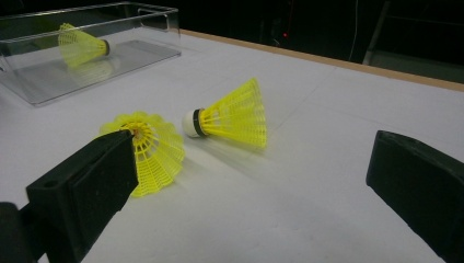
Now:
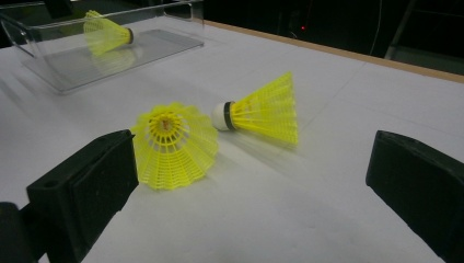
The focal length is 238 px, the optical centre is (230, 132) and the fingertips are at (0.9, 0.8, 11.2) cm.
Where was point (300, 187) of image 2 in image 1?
[267, 189]
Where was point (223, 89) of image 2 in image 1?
[197, 97]
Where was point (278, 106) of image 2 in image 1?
[246, 112]
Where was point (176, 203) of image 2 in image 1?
[144, 209]
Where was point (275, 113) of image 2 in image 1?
[243, 118]
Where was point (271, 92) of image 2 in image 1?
[238, 98]
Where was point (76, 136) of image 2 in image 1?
[46, 148]
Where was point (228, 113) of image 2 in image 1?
[197, 120]
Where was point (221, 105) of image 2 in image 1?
[191, 113]
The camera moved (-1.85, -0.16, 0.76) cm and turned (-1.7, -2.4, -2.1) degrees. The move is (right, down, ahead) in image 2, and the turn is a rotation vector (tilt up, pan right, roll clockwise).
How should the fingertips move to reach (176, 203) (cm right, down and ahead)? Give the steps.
Match in image 1: (144, 209)
Lens distortion: small
Corrected for the turn = (144, 209) rotated by (1.7, 2.4, 2.1) degrees = (153, 197)
Shift in x = 153 − 176 = -23 px
Pixels from centre = 153 − 230 = -77 px
Depth = (focal length × move right − pixels from centre × move ahead) / shift = (238 × (-1.85) − (-77) × 0.76) / (-23) = (-440.3 − (-58.52)) / (-23) = -381.78 / (-23) = 16.6 cm
Right of the camera = (x − centre x) × depth / focal length = (176 − 230) × 16.6 / 238 = -3.8 cm
Down from the camera = (y − centre y) × depth / focal length = (203 − 132) × 16.6 / 238 = 5.0 cm
From the fingertips = (right, down, depth) − fingertips = (-3.8, 5.0, 16.6) − (0.9, 0.8, 11.2) = (-4.7, 4.2, 5.4) cm
Would the fingertips close on that exact spot? no
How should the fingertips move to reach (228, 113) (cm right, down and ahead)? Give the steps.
Match in image 1: (197, 120)
Lens distortion: small
Corrected for the turn = (197, 120) rotated by (1.7, 2.4, 2.1) degrees = (208, 112)
Shift in x = 208 − 228 = -20 px
Pixels from centre = 208 − 230 = -22 px
Depth = (focal length × move right − pixels from centre × move ahead) / shift = (238 × (-1.85) − (-22) × 0.76) / (-20) = (-440.3 − (-16.72)) / (-20) = -423.58 / (-20) = 21.2 cm
Right of the camera = (x − centre x) × depth / focal length = (228 − 230) × 21.2 / 238 = -0.2 cm
Down from the camera = (y − centre y) × depth / focal length = (113 − 132) × 21.2 / 238 = -1.7 cm
From the fingertips = (right, down, depth) − fingertips = (-0.2, -1.7, 21.2) − (0.9, 0.8, 11.2) = (-1.1, -2.5, 10.0) cm
Would the fingertips close on that exact spot? no
